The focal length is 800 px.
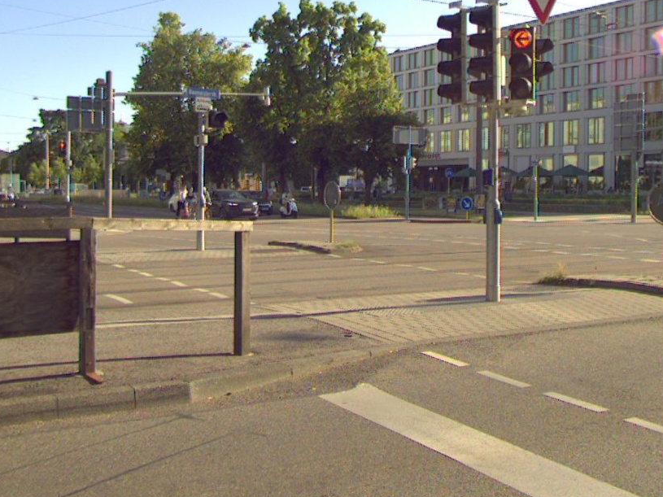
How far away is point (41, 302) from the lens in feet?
17.9

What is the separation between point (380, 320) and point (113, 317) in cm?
261

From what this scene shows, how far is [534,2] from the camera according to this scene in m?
9.32

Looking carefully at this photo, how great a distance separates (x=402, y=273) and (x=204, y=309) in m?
5.13

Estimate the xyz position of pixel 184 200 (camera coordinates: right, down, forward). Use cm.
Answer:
(-746, -233, 4002)

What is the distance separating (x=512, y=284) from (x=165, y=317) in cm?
506

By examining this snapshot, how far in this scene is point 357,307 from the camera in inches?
349

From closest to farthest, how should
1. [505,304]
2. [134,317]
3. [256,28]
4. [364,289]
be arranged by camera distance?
1. [134,317]
2. [505,304]
3. [364,289]
4. [256,28]

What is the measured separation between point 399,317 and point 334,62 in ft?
190

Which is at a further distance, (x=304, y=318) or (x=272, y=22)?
(x=272, y=22)

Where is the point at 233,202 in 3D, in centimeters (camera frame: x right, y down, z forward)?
(-509, -231, 4122)

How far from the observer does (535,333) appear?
783 centimetres

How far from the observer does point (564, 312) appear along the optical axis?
29.0 ft

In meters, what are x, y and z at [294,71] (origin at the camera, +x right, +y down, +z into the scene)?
(-3.18, -14.48, 67.27)

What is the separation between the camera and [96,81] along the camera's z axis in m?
32.7

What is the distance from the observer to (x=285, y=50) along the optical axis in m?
63.8

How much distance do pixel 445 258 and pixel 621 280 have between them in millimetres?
4453

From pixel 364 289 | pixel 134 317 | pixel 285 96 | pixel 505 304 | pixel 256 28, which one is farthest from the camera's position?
pixel 285 96

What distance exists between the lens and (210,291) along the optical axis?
1055 centimetres

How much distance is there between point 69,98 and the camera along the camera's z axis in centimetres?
3217

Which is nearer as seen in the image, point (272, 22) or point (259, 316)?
point (259, 316)

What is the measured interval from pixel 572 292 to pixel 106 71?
2662 cm

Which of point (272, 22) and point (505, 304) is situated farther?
point (272, 22)
